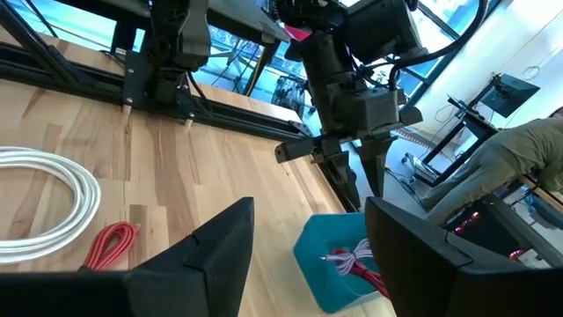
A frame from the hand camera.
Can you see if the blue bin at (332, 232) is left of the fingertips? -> no
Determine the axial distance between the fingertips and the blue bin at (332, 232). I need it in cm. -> about 30.7 centimetres
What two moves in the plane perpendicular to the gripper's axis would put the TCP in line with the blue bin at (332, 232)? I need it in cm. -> right by 6.6 centimetres, then down by 22.5 centimetres
